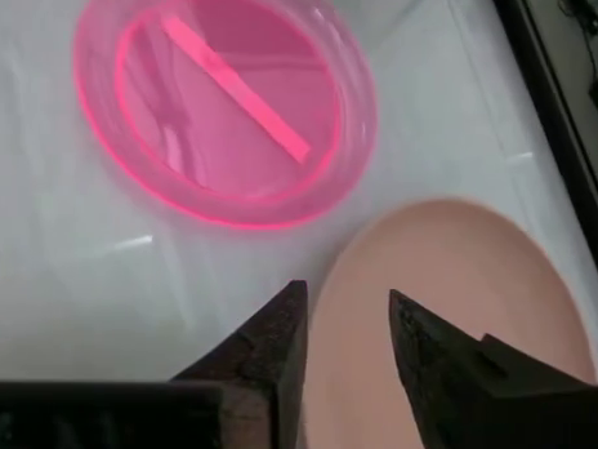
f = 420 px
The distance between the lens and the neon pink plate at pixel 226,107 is 21.0 centimetres.
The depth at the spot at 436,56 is 29.5 centimetres.
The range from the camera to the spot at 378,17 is 27.8 centimetres.
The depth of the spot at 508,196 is 29.0 centimetres.
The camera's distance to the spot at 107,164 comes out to 18.0 centimetres.
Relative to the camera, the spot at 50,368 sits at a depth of 15.4 centimetres.
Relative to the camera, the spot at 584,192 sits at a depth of 32.1 centimetres.
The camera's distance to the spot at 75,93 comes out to 18.2 centimetres.
